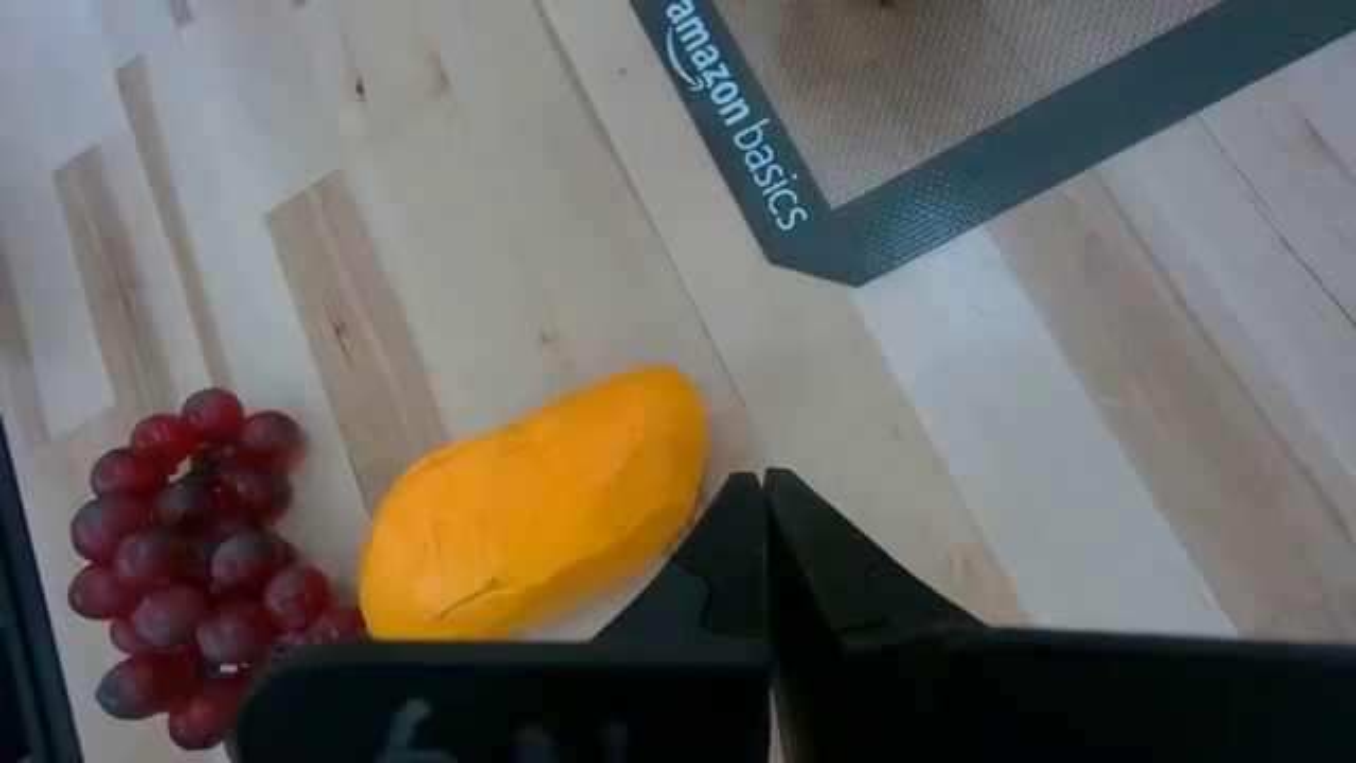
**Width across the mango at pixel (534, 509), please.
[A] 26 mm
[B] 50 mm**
B

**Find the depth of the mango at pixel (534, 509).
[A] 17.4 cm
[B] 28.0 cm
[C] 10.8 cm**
A

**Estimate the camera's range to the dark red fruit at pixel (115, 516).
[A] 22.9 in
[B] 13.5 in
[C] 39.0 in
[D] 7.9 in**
D

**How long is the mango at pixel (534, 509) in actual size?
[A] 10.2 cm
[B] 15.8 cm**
A

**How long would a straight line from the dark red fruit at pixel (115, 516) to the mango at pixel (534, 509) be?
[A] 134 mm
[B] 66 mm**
A

